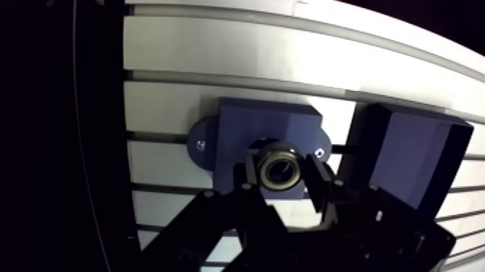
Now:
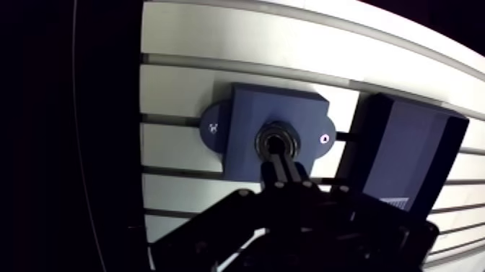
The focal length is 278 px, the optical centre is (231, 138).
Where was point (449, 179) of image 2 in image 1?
[453, 187]
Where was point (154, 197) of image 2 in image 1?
[145, 214]
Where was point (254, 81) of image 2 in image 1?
[242, 95]
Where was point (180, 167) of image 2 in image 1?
[171, 184]
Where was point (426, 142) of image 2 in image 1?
[428, 151]
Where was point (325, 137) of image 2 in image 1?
[319, 151]
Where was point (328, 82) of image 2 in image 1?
[322, 94]
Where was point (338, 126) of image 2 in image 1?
[333, 139]
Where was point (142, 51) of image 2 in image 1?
[125, 67]
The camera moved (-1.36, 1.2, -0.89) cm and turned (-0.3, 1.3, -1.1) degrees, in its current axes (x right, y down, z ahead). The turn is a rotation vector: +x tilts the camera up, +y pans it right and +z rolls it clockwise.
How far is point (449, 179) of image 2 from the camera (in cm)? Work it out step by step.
Same point in image 1: (453, 187)
Lens distortion: too large to triangulate
Estimated depth ≈ 29.3 cm
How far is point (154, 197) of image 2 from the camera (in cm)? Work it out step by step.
Same point in image 1: (145, 214)
Lens distortion: too large to triangulate
Estimated depth ≈ 25.8 cm
